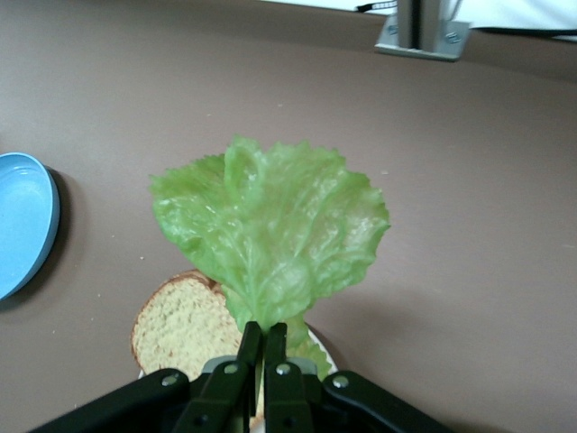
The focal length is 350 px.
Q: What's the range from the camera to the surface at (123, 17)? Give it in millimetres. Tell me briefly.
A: Approximately 506 mm.
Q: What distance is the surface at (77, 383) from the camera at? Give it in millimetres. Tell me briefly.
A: The camera is 368 mm from the surface at (77, 383).
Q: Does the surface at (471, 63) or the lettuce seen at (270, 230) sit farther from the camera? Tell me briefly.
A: The surface at (471, 63), it's more distant.
